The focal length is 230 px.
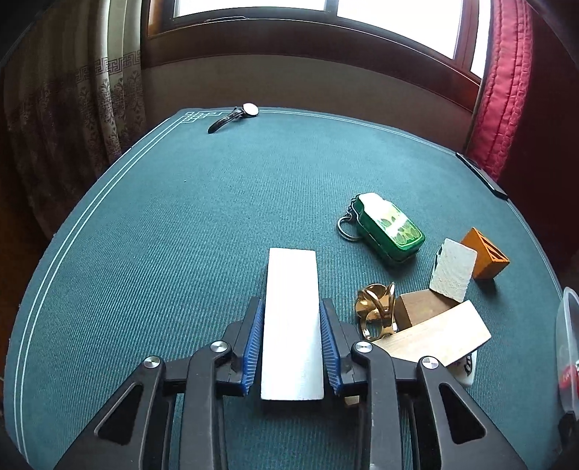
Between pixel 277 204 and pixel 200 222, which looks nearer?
pixel 200 222

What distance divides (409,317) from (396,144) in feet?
1.111

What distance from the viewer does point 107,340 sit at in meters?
0.097

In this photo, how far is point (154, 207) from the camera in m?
0.184

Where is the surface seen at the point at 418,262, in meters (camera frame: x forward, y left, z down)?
(0.167, -0.108, 0.022)

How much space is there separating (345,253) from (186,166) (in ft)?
0.658

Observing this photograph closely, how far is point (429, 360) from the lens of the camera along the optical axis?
0.064 metres

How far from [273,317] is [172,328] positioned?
63 millimetres

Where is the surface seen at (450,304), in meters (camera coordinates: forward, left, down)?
(0.125, -0.114, 0.048)

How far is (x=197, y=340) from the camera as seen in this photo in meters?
0.111

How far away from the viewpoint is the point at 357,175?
0.817 feet

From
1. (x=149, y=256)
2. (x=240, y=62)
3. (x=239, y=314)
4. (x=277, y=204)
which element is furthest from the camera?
(x=240, y=62)

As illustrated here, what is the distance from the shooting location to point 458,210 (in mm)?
235

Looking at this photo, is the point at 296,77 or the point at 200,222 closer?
the point at 200,222

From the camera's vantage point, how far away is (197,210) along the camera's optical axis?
0.604ft

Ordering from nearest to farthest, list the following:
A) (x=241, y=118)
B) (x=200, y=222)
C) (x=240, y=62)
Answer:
(x=200, y=222) < (x=241, y=118) < (x=240, y=62)

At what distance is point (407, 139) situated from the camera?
397 millimetres

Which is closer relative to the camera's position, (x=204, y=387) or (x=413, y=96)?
(x=204, y=387)

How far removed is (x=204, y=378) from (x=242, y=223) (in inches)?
5.20

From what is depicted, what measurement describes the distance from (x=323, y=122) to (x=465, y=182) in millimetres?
289

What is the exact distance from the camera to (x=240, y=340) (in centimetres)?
8.1

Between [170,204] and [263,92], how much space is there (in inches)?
19.81

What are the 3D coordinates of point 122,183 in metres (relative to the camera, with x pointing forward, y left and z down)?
(0.210, 0.198, -0.064)
